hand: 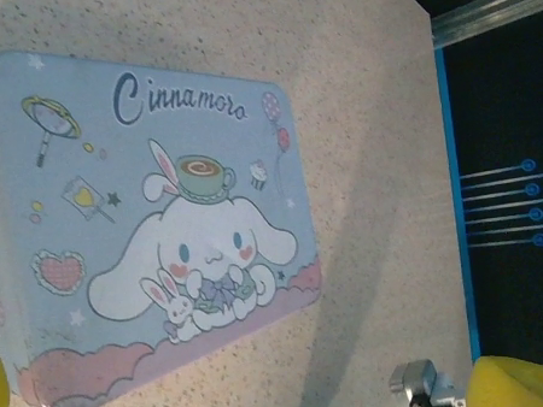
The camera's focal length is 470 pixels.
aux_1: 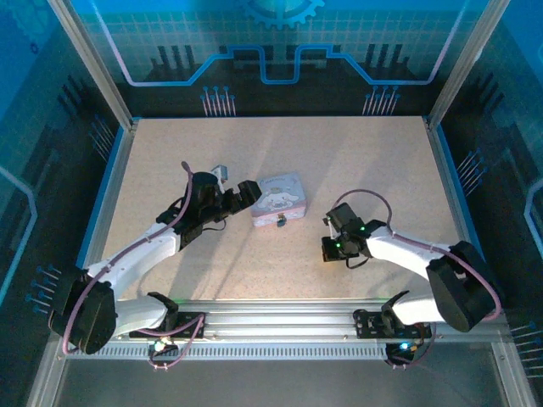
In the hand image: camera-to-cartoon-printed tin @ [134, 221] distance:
0.182 m
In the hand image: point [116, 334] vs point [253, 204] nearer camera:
point [116, 334]
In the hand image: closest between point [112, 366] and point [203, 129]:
point [112, 366]
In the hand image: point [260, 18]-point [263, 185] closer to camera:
point [263, 185]
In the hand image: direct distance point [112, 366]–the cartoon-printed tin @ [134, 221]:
0.055 m
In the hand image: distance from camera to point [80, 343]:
0.157 m
